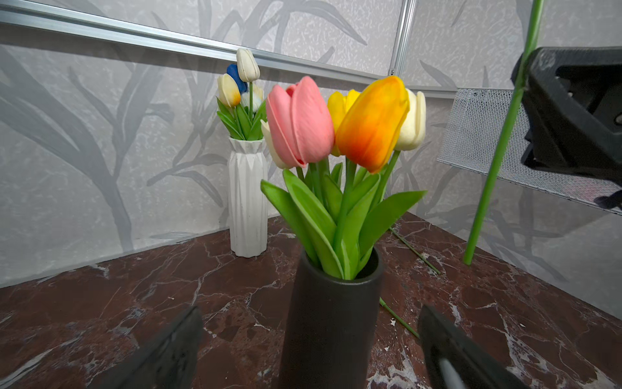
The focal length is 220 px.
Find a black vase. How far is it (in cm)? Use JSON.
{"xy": [333, 305], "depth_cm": 15.9}
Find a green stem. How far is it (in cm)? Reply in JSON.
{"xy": [528, 50], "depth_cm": 12.7}
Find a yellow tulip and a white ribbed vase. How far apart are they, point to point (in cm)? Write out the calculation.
Yellow tulip: at (368, 133), depth ≈ 10.9 cm
White ribbed vase: at (247, 159), depth ≈ 40.7 cm
Difference in the image plane ≈ 14.9 cm
Depth difference = 40.7 - 10.9 = 29.8 cm
Distance = sqrt(difference in the image plane^2 + depth difference^2) = sqrt(14.9^2 + 29.8^2) = 33.3 cm
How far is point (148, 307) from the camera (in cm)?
36.0
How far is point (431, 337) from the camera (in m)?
0.083
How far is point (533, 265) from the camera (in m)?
0.565
